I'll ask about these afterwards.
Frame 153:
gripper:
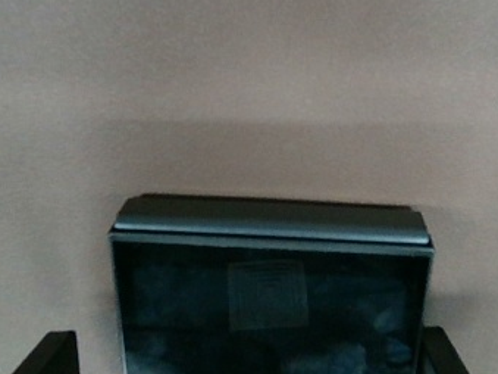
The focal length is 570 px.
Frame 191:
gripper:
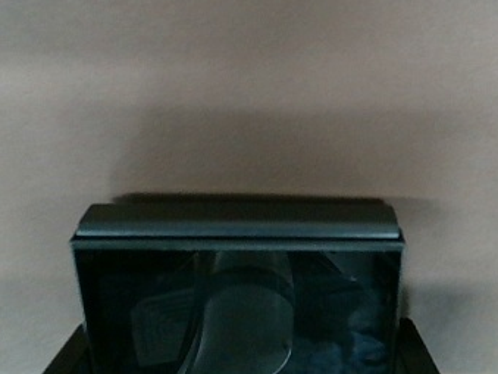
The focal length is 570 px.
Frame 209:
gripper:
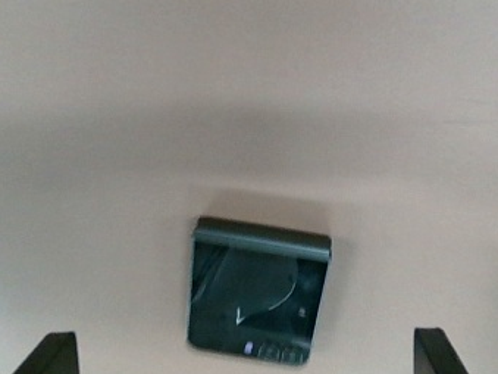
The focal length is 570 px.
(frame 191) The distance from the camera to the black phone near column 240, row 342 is 5.5 in.
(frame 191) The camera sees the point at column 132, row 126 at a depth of 5.1 in.
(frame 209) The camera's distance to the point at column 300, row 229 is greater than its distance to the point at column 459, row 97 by 2.0 in.
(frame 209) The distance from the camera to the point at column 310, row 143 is 11.0 in.
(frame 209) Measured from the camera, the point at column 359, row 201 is 11.5 in away.
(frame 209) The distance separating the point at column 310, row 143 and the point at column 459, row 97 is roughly 2.9 in.
